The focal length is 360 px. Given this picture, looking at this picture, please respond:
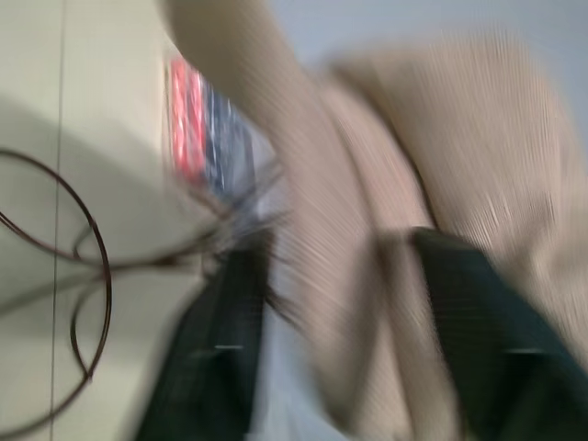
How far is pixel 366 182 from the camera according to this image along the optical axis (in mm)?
103

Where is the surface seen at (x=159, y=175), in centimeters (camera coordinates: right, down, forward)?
(-15.8, -5.5, 43.9)

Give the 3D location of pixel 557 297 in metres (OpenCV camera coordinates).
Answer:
(0.071, 0.020, 0.095)

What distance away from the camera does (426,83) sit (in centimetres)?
10.8

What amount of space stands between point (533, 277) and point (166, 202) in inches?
15.93

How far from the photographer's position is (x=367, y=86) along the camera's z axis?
0.382ft

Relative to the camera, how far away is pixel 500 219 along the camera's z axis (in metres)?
0.101

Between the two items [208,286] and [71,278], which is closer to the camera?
[208,286]

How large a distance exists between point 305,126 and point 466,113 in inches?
1.97

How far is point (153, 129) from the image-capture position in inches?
17.67

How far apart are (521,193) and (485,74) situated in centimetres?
3.6

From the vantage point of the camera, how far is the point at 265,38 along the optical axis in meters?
0.085

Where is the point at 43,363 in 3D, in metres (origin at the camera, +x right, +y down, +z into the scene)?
(-0.160, 0.093, 0.233)

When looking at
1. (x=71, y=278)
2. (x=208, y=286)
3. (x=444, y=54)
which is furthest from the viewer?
(x=71, y=278)

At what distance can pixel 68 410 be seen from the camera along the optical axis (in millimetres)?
242

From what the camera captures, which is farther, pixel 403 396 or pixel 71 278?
pixel 71 278

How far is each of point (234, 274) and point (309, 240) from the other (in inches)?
0.80

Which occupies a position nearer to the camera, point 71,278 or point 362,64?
point 362,64

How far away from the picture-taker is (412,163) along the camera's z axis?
111 mm

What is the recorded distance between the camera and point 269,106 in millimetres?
86

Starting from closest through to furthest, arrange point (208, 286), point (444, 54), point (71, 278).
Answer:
point (208, 286)
point (444, 54)
point (71, 278)

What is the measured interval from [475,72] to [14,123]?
0.957 feet

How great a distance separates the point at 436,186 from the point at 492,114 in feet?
0.084
